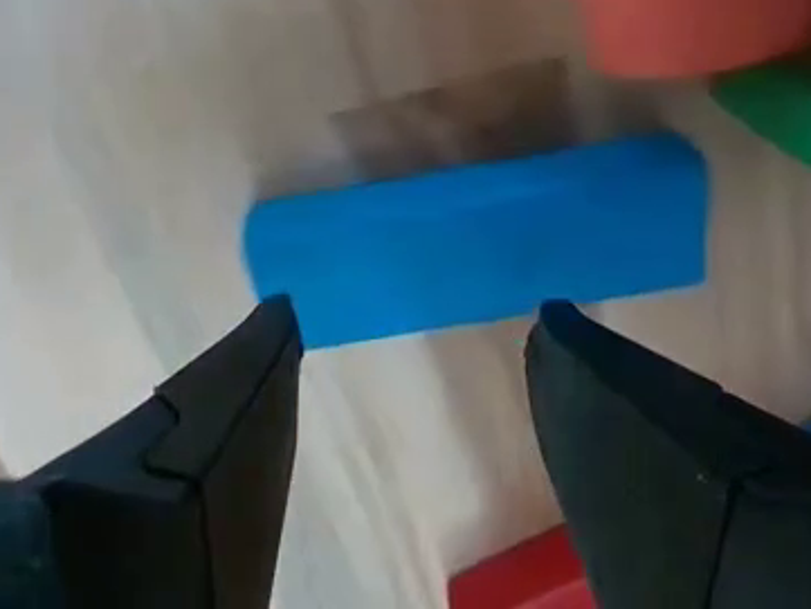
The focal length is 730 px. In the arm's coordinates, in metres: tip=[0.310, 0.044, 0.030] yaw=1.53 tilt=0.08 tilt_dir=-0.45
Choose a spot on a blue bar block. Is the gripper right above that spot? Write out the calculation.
Blue bar block: pixel (448, 248)
Spot straight below the gripper: (405, 294)
Gap right in the image ≈ 0.007 m
Gap up in the image ≈ 0.009 m
Image right, in the arm's axes = (cos(yaw), sin(yaw)) = (cos(1.53), sin(1.53)) = (0.041, 0.999)
Image up, in the arm's axes = (-sin(yaw), cos(yaw)) = (-0.999, 0.041)
Move = gap right × image right + gap up × image up = 0.007 × (0.041, 0.999) + 0.009 × (-0.999, 0.041) = (-0.009, 0.007) m
Goal = tip + move = (0.310, 0.044) + (-0.009, 0.007) = (0.301, 0.051) m
Length of the move = √((-0.009)² + 0.007²) = 0.011 m
Lined up (within 0.02 m)? 0.011 < 0.02, so yes
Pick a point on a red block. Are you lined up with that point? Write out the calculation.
Red block: pixel (531, 576)
Spot straight below the gripper: (405, 294)
Gap right in the image ≈ 0.032 m
Gap up in the image ≈ -0.082 m
Image right, in the arm's axes = (cos(yaw), sin(yaw)) = (cos(1.53), sin(1.53)) = (0.041, 0.999)
Image up, in the arm's axes = (-sin(yaw), cos(yaw)) = (-0.999, 0.041)
Move = gap right × image right + gap up × image up = 0.032 × (0.041, 0.999) + (-0.082) × (-0.999, 0.041) = (0.083, 0.029) m
Goal = tip + move = (0.310, 0.044) + (0.083, 0.029) = (0.393, 0.073) m
Length of the move = √(0.083² + 0.029²) = 0.088 m
Lined up (within 0.02 m)? 0.088 ≥ 0.02, so no
